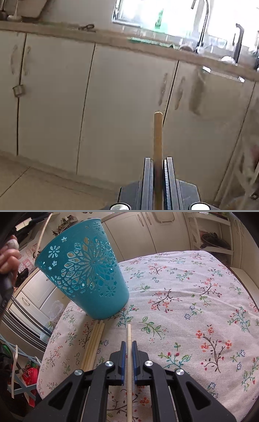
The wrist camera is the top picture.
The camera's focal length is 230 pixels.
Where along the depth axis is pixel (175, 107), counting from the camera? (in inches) About 39.3in
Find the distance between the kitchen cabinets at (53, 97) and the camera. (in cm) About 106.2cm
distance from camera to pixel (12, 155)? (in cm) About 118.3cm
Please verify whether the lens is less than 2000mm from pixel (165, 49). Yes
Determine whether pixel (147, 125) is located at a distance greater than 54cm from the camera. Yes
